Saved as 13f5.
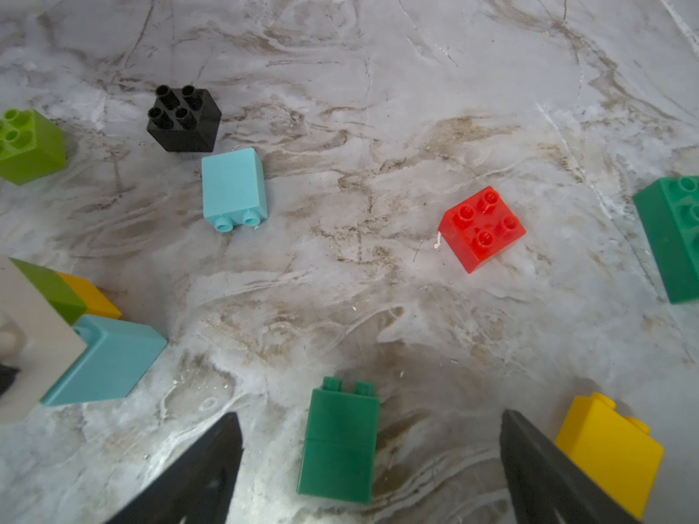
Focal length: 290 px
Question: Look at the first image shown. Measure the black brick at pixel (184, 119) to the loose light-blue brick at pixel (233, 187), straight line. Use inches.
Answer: Somewhere around 2.1 inches.

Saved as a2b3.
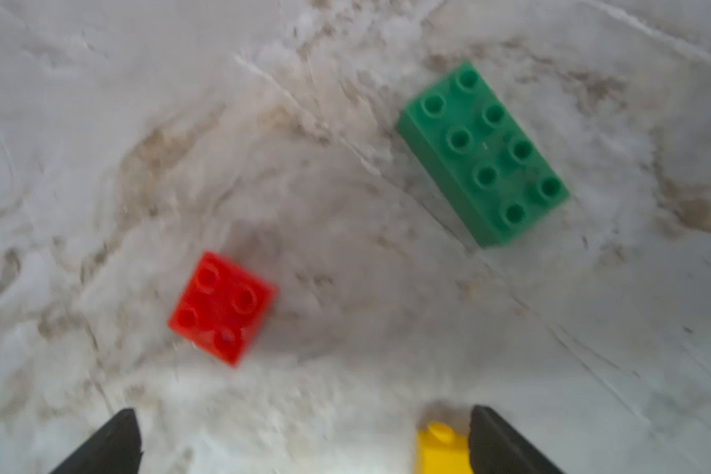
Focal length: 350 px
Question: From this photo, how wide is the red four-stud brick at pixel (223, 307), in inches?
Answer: I'd say 1.3 inches.

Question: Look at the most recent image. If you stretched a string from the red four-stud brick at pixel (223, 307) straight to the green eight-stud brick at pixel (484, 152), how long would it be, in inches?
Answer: Best guess: 4.5 inches.

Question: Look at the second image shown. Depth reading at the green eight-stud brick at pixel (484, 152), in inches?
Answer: Depth: 5.3 inches.

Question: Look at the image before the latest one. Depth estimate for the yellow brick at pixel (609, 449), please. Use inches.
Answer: 5.0 inches or so.

